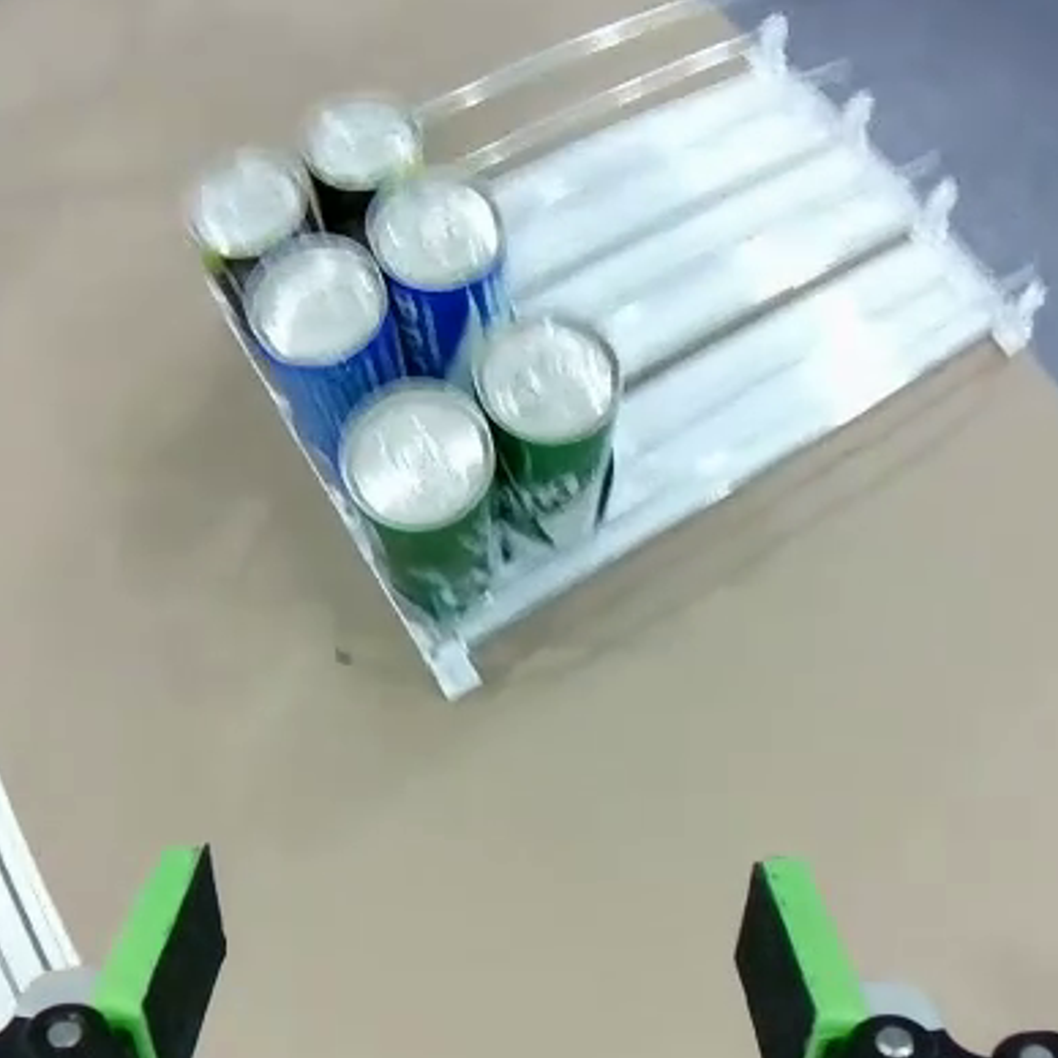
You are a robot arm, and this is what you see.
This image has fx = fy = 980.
The green can near (415, 454) is where the rack near (773, 276) needs to go. Does it have to move closer to the camera or farther from the camera?
[A] closer
[B] farther
A
Does the green can near (415, 454) span more than 2 cm in width?
[A] No
[B] Yes
B
Along the horizontal axis of the image, is the black can near (361, 140) left or right of the rack near (773, 276)?
[A] right
[B] left
B
Vertically in the image, from the green can near (415, 454) to the black can near (361, 140): up or down?
[A] up
[B] down
A
In the image, is the green can near (415, 454) down or up with respect to the rack near (773, 276)?
[A] down
[B] up
A
With the rack near (773, 276) as the goal, is the required motion of the green can near (415, 454) to the left or to the right in the image?
[A] left
[B] right
B
